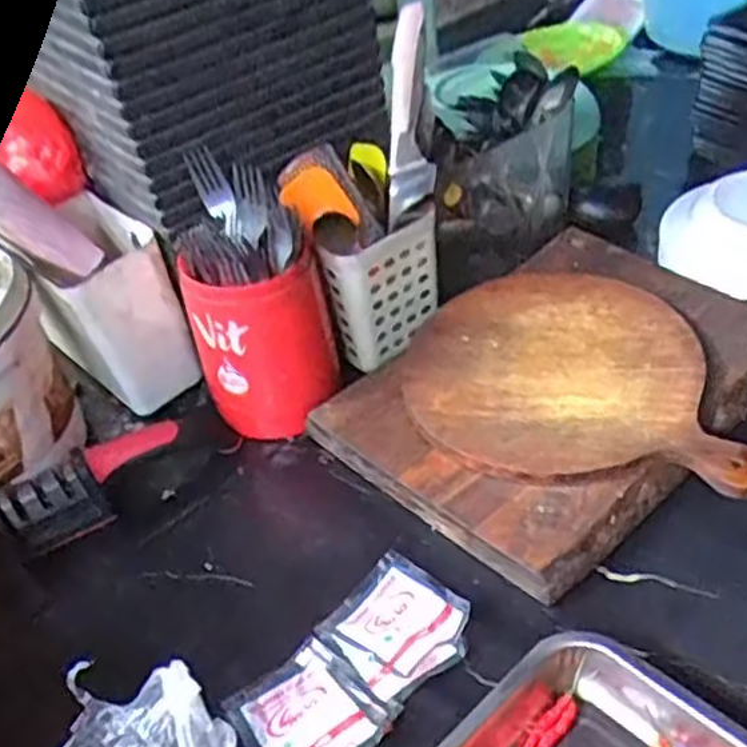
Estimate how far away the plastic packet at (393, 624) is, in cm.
64.4
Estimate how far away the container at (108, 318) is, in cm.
82.5
